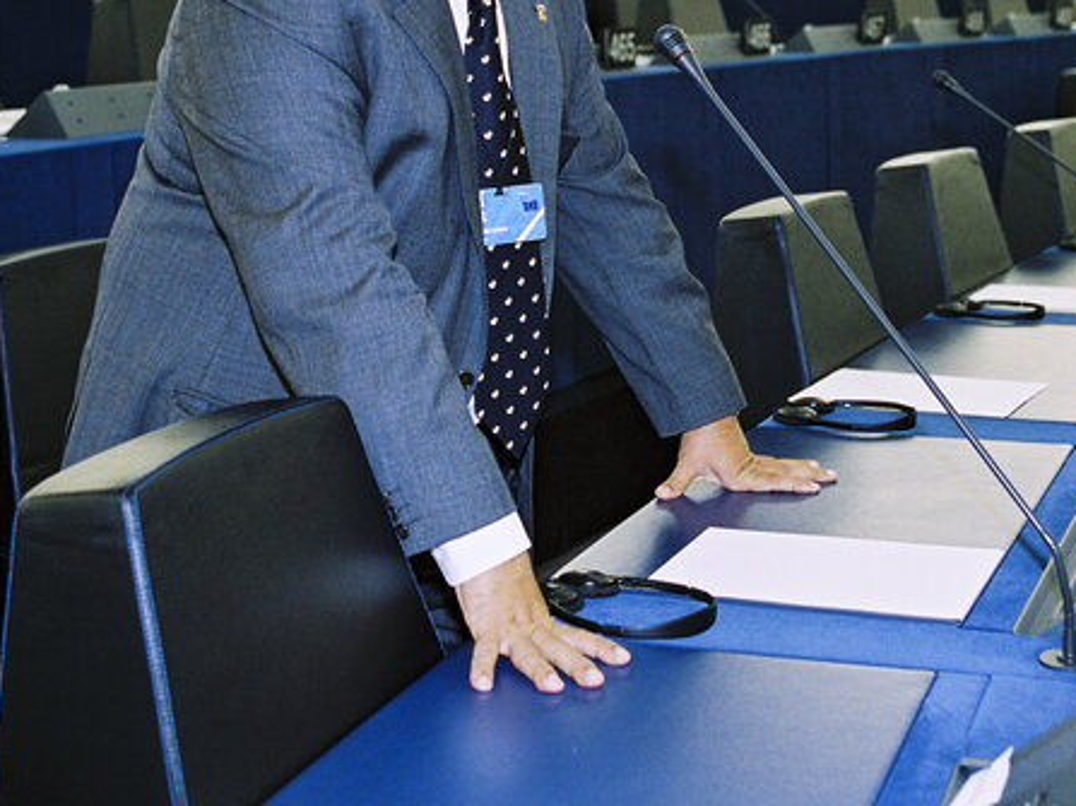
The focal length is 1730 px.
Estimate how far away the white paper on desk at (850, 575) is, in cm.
129.4
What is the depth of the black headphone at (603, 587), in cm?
119.8
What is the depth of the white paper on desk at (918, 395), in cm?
189.6
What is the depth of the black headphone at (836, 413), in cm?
173.9
